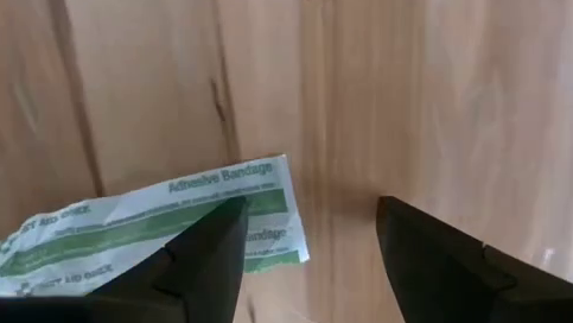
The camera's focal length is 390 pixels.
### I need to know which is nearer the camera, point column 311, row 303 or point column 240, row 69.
point column 240, row 69

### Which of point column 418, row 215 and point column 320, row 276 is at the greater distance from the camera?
point column 320, row 276

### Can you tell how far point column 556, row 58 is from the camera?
9.6 cm

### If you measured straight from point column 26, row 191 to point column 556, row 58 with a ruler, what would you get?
14.1 cm

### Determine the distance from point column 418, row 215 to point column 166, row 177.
6.4 cm

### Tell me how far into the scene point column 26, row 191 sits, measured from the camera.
10.0 cm

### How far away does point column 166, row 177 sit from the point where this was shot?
10.1 cm

